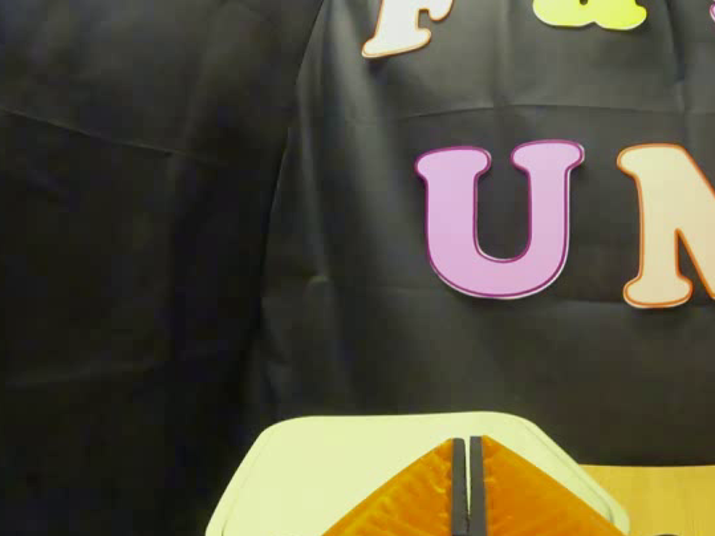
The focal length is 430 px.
- What's the distance from my viewpoint to the spot at [687, 258] (mm)? Digits only.
= 501
- The spot at [151, 279] and the spot at [342, 222]: which one is nearer to the camera?
= spot at [151, 279]
- Which of the spot at [695, 169] and the spot at [561, 124] is at the greater distance from the camera?
= spot at [561, 124]
- what depth is the spot at [699, 93] at
[mm] Digits only.
= 478
- camera to the spot at [323, 340] distance pls
[mm] Digits only.
= 876
- Distance from the spot at [687, 258] to the spot at [151, 279] (mm)? Digits only.
= 861
